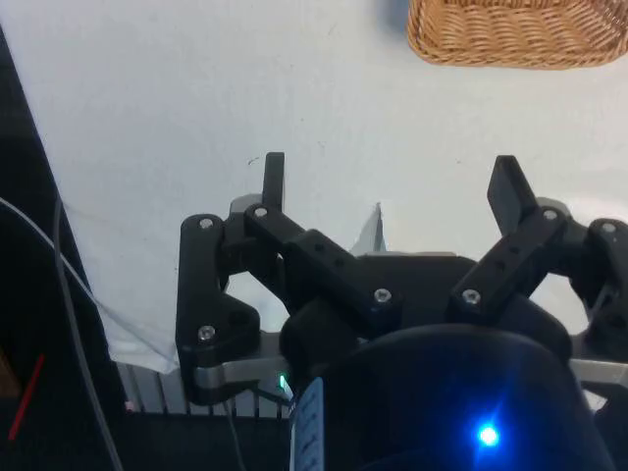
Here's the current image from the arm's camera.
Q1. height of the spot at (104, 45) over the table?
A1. It's 0.0 inches up.

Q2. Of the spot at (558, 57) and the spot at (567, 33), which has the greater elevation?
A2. It's the spot at (558, 57).

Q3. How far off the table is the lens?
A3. The camera is at 20.9 inches.

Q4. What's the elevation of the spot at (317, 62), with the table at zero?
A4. It's 0.0 inches up.

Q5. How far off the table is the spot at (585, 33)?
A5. It's 1.2 inches up.

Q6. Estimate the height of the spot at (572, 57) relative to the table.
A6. Its height is 2.2 inches.

